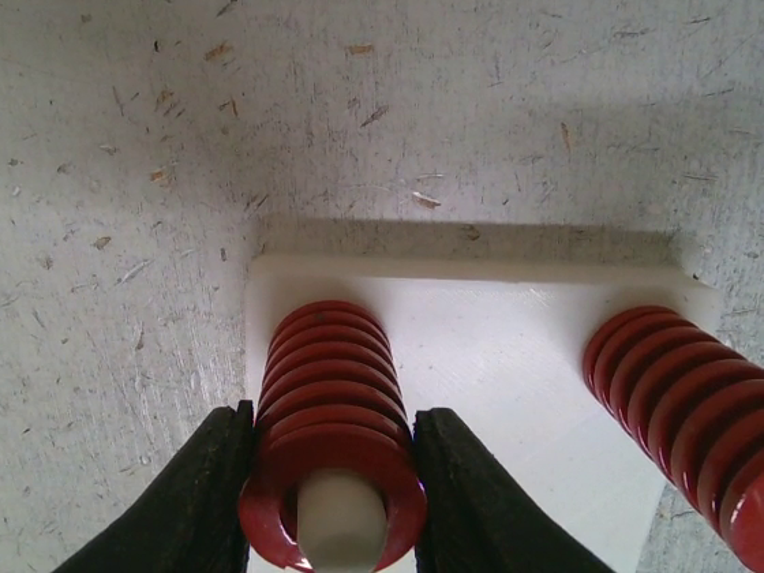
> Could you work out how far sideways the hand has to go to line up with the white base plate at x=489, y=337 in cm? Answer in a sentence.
Lining my fingers up with the white base plate at x=489, y=337 takes a sideways move of 3.8cm to the right.
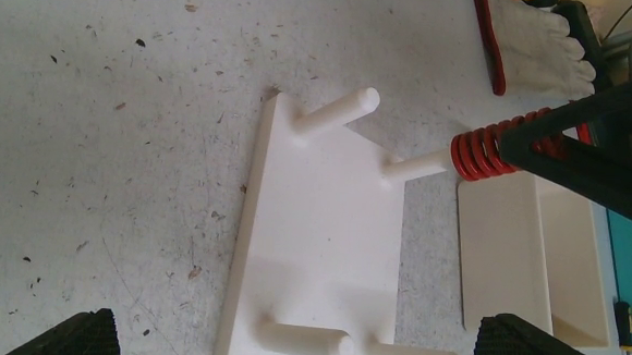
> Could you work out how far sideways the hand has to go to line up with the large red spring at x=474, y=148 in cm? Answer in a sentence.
Lining my fingers up with the large red spring at x=474, y=148 takes a sideways move of 9.1cm to the right.
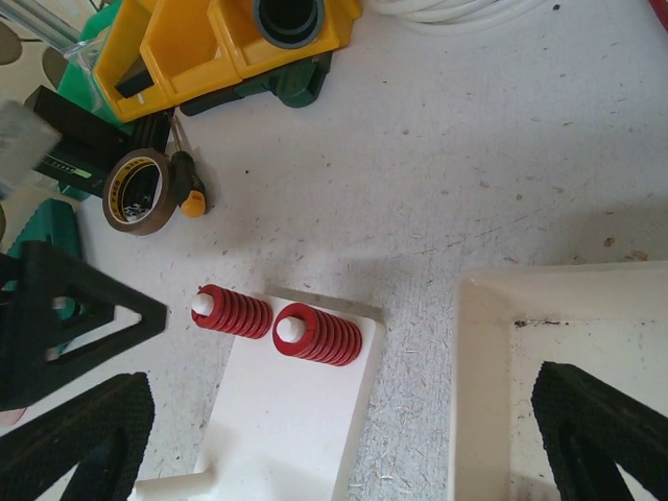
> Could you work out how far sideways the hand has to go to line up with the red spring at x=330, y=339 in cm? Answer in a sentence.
Lining my fingers up with the red spring at x=330, y=339 takes a sideways move of 0.3cm to the left.
